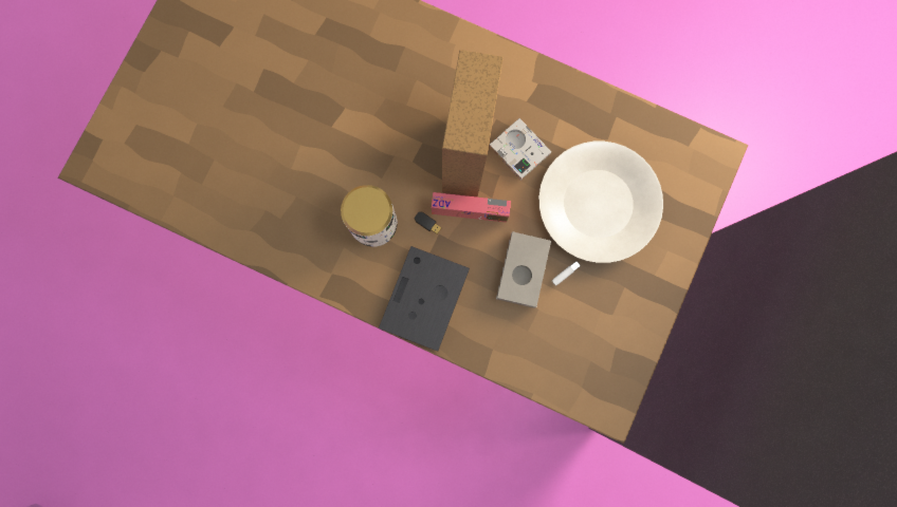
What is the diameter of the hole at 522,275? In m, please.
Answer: 0.031
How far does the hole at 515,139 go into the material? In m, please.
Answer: 0.010
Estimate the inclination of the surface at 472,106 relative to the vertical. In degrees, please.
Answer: 90
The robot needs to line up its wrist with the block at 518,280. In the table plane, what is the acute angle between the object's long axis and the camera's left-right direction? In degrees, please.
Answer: 77
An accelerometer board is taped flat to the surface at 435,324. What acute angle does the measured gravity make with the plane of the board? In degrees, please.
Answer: 90
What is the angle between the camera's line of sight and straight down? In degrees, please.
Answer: 8
